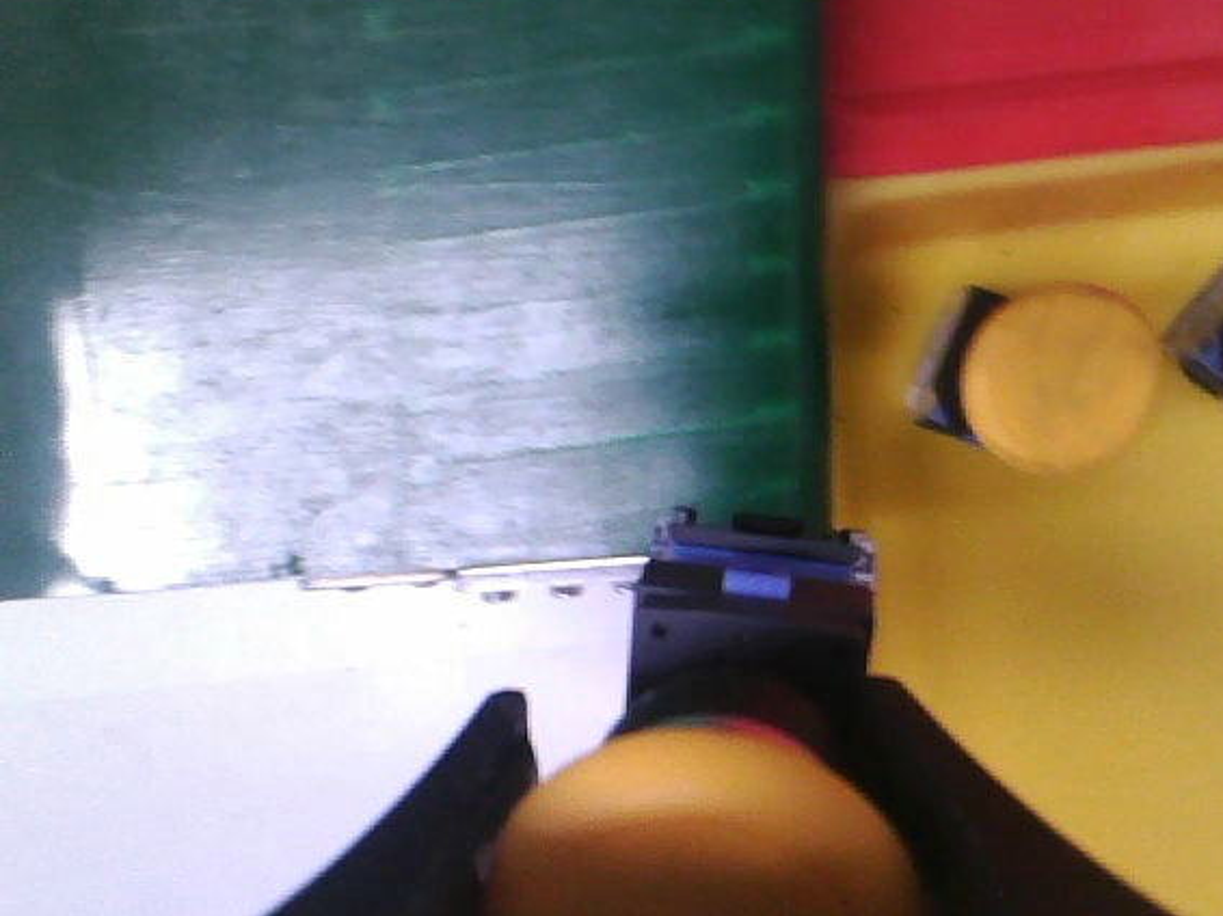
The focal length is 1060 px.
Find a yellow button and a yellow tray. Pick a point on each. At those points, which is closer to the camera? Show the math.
Yellow button: pixel (1064, 361), depth ~ 20.7 cm
Yellow tray: pixel (1146, 631), depth ~ 29.2 cm
Depths: 20.7 < 29.2
Answer: yellow button
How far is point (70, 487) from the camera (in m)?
0.222
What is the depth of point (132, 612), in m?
0.300
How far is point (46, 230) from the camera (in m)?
0.215
